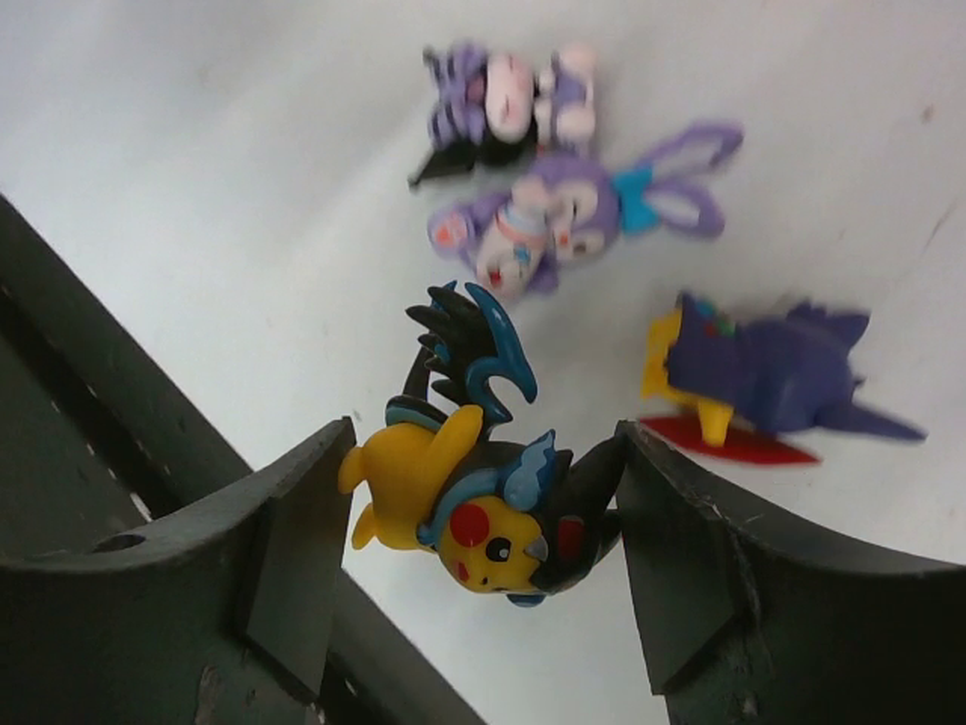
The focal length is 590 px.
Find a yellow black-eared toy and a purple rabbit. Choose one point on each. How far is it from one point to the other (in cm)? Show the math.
Yellow black-eared toy: at (518, 521), depth: about 11.5 cm
Purple rabbit: at (562, 215), depth: about 17.6 cm
Gap across the image: about 7.7 cm
Depth gap = 17.6 - 11.5 = 6.1 cm
Straight-line distance = sqrt(gap across the image^2 + depth gap^2) = sqrt(7.7^2 + 6.1^2) = 9.8 cm
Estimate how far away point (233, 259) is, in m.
0.229
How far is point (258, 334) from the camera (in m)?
0.225
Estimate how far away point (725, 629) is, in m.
0.077
